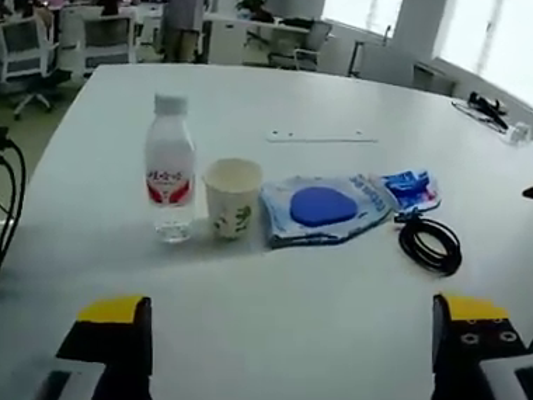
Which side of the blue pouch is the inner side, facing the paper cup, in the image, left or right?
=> left
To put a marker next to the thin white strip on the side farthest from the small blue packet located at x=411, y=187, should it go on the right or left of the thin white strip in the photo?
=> left
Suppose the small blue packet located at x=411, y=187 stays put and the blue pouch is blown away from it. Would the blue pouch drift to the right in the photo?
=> no
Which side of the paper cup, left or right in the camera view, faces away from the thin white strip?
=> left
